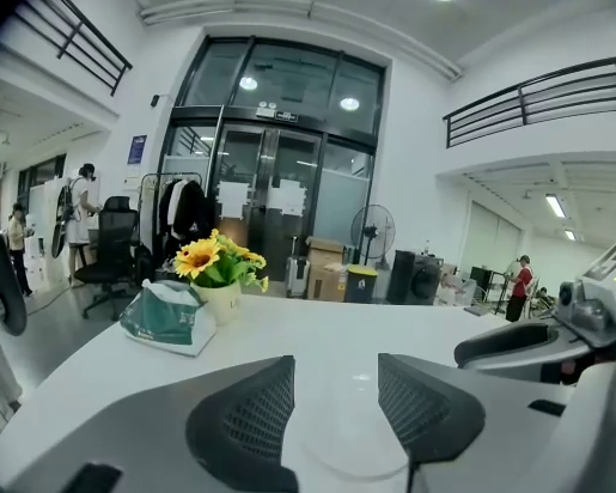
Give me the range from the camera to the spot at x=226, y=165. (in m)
2.72
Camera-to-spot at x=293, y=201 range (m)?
2.90
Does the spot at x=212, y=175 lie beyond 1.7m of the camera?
yes
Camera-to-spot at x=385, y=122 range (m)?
2.66
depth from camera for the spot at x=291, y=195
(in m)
2.88
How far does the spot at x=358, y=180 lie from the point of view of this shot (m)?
3.01
